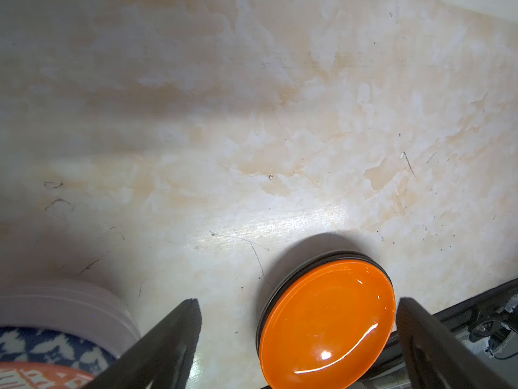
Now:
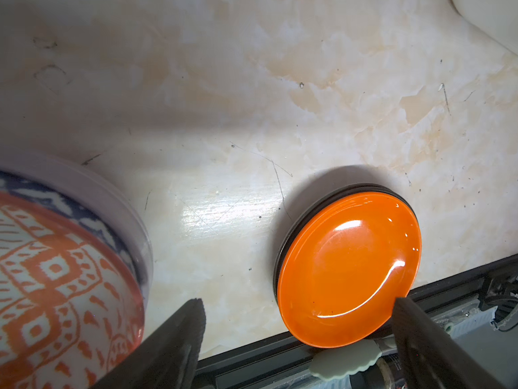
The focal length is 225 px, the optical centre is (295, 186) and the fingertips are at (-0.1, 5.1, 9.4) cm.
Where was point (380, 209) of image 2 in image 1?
[352, 274]
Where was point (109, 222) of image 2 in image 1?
[103, 346]
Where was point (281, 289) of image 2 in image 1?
[263, 351]
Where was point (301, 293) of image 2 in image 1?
[282, 352]
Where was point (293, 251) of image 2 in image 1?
[273, 316]
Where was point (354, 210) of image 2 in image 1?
[327, 276]
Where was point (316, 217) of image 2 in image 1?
[293, 286]
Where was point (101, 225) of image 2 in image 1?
[97, 352]
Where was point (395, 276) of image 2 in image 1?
[369, 336]
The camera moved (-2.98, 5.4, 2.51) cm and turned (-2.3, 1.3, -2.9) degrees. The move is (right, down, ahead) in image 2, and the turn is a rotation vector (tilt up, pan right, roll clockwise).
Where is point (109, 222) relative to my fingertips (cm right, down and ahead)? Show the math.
Same point in image 1: (103, 346)
Lens distortion: small, but non-square pixels can throw off triangulation
Estimated depth ≈ 9.2 cm
Right of the camera = (x - centre x) · depth / focal length = (109 - 295) · 9.2 / 225 = -7.6 cm
Down from the camera = (y - centre y) · depth / focal length = (222 - 186) · 9.2 / 225 = 1.5 cm
Offset = (right, down, depth) - fingertips = (-7.6, 1.5, 9.2) - (-0.1, 5.1, 9.4) = (-7.5, -3.6, -0.2) cm
Between the fingers? no
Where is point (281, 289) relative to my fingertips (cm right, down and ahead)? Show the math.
Same point in image 1: (263, 351)
Lens distortion: small, but non-square pixels can throw off triangulation
Estimated depth ≈ 18.4 cm
Right of the camera ≈ -1.1 cm
Down from the camera ≈ 7.9 cm
Offset = (right, down, depth) - fingertips = (-1.1, 7.9, 18.4) - (-0.1, 5.1, 9.4) = (-1.0, 2.8, 9.0) cm
Between the fingers? no
